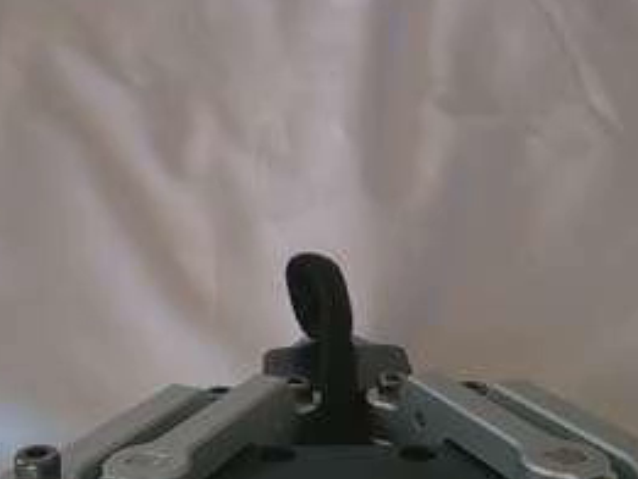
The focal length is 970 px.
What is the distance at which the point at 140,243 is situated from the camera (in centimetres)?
31.4

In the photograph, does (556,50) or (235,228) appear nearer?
(235,228)

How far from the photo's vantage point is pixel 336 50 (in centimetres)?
46.5

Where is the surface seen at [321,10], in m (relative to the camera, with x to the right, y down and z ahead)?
(0.001, -0.122, 0.506)

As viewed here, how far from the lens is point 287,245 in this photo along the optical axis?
12.88 inches

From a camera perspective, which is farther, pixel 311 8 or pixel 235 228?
pixel 311 8

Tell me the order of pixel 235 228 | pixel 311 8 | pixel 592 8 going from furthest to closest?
pixel 592 8 → pixel 311 8 → pixel 235 228

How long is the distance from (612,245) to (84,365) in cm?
21.5

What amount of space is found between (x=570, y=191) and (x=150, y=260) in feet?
0.612

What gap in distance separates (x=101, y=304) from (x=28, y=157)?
70mm

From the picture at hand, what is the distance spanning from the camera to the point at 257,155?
36.9cm

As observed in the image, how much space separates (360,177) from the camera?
0.372 m

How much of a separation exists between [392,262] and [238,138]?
0.277ft

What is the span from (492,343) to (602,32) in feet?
1.109

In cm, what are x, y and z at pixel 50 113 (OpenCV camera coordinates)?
(-10.0, -4.7, 35.3)

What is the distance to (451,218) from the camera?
0.366m

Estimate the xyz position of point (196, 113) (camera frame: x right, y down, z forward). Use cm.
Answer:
(-5.0, -5.1, 38.6)

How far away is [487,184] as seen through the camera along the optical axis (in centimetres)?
39.1

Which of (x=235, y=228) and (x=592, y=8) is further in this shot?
(x=592, y=8)

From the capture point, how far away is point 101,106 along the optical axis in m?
0.369

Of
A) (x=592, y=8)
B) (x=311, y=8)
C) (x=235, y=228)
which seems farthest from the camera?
(x=592, y=8)

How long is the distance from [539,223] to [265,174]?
108mm

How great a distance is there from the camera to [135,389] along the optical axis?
265 mm
